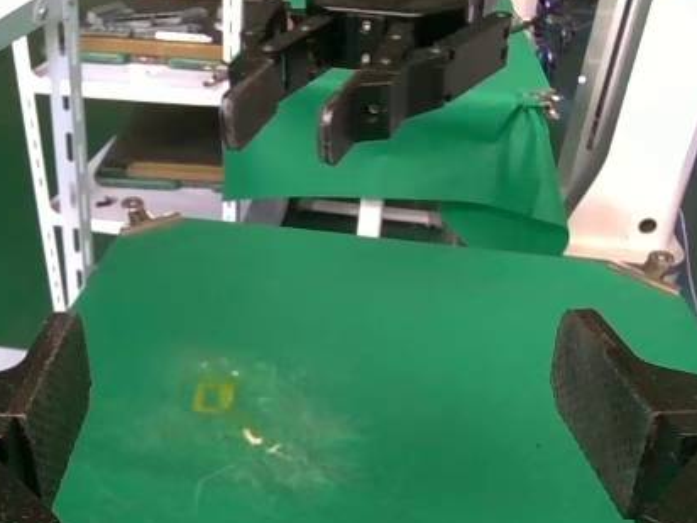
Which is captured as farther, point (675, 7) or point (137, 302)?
point (675, 7)

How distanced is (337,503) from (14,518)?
0.418m

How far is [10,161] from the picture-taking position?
7.492 ft

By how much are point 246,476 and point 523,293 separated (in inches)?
13.69

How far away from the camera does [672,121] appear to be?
1.570 meters

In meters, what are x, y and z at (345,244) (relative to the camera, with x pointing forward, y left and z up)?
(0.761, 0.005, 0.017)

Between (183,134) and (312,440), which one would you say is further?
(183,134)

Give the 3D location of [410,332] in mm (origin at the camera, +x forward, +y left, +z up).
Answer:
(652, -52, -63)

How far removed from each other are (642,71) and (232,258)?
1.135 metres

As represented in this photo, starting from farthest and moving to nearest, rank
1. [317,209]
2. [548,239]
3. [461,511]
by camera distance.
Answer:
1. [317,209]
2. [548,239]
3. [461,511]

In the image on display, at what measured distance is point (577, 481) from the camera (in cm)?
53.3

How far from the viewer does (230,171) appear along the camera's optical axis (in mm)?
1233

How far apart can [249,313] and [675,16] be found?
1204 mm

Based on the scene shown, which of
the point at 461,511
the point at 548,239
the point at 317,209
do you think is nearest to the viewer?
the point at 461,511

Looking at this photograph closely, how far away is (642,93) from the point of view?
1.555m

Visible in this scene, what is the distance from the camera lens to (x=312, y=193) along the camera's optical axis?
1.255 m

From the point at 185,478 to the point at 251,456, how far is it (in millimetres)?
49

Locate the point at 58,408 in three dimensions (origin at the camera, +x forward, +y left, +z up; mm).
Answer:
(130, 54, -27)

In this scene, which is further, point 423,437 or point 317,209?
point 317,209

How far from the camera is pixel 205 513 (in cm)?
46.3

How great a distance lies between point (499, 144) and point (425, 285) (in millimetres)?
551

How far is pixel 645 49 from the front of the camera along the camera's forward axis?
1.515 m

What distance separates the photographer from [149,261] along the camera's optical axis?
2.271 ft
